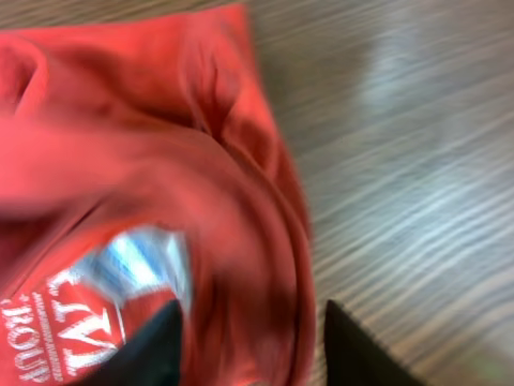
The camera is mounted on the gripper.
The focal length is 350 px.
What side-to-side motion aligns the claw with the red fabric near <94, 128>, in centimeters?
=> Roughly 7.1 centimeters to the left.
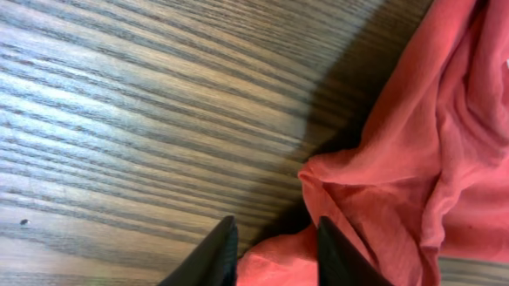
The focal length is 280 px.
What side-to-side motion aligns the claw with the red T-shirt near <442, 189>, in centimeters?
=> Roughly 8.7 centimeters to the right.
